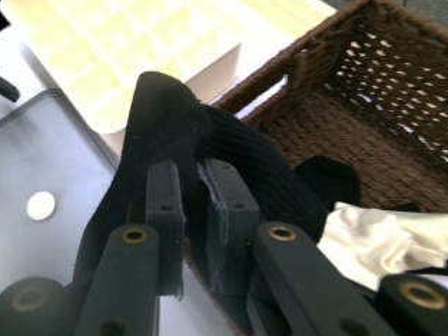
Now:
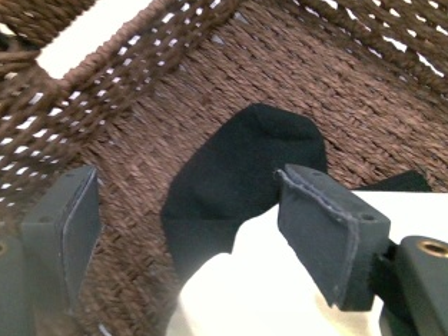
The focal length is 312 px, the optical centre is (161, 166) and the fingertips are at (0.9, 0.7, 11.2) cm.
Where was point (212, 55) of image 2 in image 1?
[290, 122]
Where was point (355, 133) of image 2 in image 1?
[378, 178]
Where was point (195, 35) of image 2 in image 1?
[282, 109]
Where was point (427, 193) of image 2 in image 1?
[420, 217]
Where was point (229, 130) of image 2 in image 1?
[301, 169]
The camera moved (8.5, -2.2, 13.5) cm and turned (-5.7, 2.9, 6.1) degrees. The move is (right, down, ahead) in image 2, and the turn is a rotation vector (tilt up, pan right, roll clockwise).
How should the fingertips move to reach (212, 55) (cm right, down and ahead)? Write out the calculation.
Match in image 1: (290, 122)
Lens distortion: small
Without the rotation = (290, 122) rotated by (5.7, -2.9, -6.1) degrees = (267, 78)
Disparity in x = 267 − 212 = 55 px
Pixels from centre = 267 − 161 = 106 px
Depth = (focal length × move right − pixels from centre × move ahead) ÷ disparity = (312 × 8.5 − 106 × 13.5) ÷ 55 = (2652 − 1431) ÷ 55 = 1221 ÷ 55 = 22.2 cm
Right of the camera = (x − centre x) × depth ÷ focal length = (212 − 161) × 22.2 ÷ 312 = 3.6 cm
Down from the camera = (y − centre y) × depth ÷ focal length = (55 − 166) × 22.2 ÷ 312 = -7.9 cm
From the fingertips = (right, down, depth) − fingertips = (3.6, -7.9, 22.2) − (0.9, 0.7, 11.2) = (2.7, -8.6, 11.0) cm
Is that point where the fingertips would close? no
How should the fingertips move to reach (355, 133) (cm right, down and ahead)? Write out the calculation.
Match in image 1: (378, 178)
Lens distortion: small
Without the rotation = (378, 178) rotated by (5.7, -2.9, -6.1) degrees = (355, 125)
Disparity in y = 125 − 133 = -8 px, too small to triangulate
Depth ≈ 18.6 cm
Right of the camera = (x − centre x) × depth ÷ focal length = (355 − 161) × 18.6 ÷ 312 = 11.6 cm
Down from the camera = (y − centre y) × depth ÷ focal length = (133 − 166) × 18.6 ÷ 312 = -2.0 cm
From the fingertips = (right, down, depth) − fingertips = (11.6, -2.0, 18.6) − (0.9, 0.7, 11.2) = (10.7, -2.7, 7.4) cm
Is that point where the fingertips would close? no
